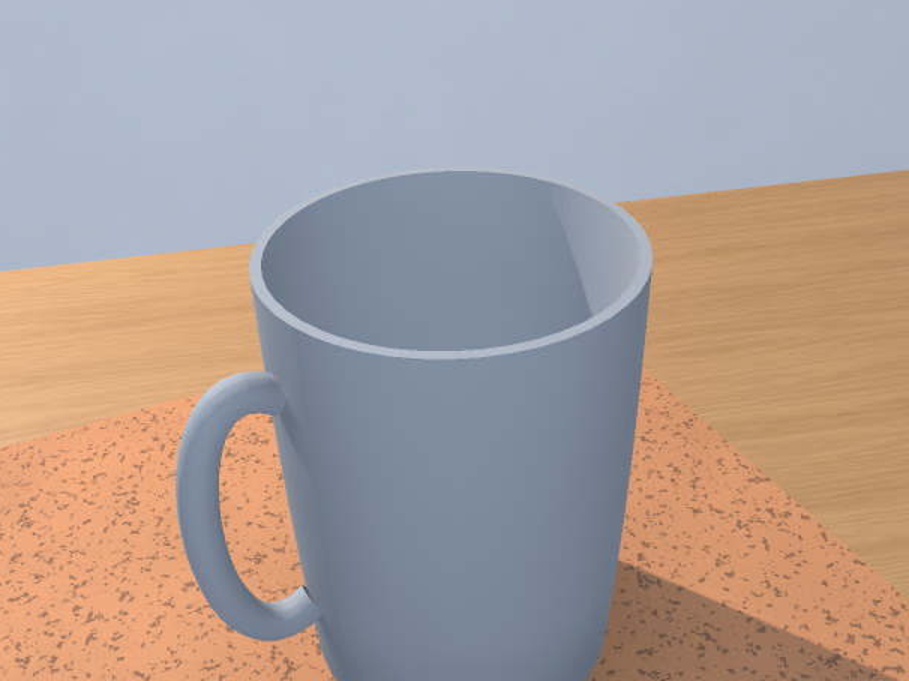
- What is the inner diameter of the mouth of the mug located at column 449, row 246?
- Approximately 4 inches.
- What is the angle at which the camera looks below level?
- Approximately 33°.
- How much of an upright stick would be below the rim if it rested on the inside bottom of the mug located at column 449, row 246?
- Approximately 5 inches.
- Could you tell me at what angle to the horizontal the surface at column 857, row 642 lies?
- Approximately 0°.
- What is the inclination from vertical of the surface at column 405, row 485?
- Approximately 1°.
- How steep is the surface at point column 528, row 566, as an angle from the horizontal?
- Approximately 88°.
